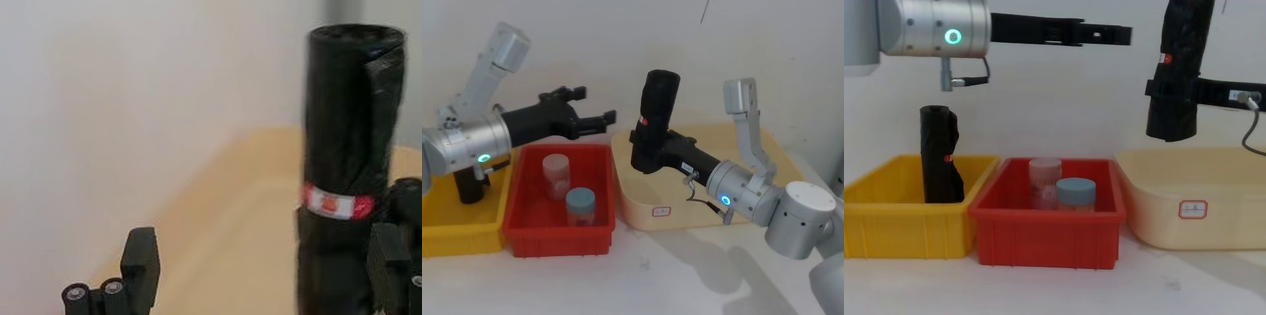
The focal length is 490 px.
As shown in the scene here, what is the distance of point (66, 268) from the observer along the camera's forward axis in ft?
1.333

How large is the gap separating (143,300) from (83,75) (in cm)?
26.8

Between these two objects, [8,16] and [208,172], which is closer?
[8,16]

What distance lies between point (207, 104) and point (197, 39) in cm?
7.4

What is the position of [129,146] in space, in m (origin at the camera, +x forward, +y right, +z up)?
(0.451, -0.072, 0.009)

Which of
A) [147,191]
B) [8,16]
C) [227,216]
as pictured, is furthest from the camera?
[227,216]

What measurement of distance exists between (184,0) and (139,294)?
0.379 meters

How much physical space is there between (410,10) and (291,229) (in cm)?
47.4

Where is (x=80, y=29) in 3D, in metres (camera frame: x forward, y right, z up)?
(0.379, -0.095, 0.093)

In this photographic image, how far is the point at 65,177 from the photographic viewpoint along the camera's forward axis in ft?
1.279

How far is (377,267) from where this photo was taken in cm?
15.9

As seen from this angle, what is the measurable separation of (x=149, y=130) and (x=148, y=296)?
323 mm

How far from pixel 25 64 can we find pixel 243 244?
0.318m

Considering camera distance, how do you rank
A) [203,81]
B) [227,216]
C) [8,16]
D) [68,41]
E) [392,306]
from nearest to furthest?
[392,306]
[8,16]
[68,41]
[203,81]
[227,216]

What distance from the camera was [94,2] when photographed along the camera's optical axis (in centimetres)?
38.5

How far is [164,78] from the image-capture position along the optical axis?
0.477m

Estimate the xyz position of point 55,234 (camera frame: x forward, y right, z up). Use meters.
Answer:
(0.390, -0.120, -0.061)

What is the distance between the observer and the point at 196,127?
0.542 meters

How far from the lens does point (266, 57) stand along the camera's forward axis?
25.82 inches

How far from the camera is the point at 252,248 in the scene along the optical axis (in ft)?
1.834

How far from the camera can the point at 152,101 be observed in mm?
468

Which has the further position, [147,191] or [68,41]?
[147,191]

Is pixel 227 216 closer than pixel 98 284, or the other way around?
pixel 98 284
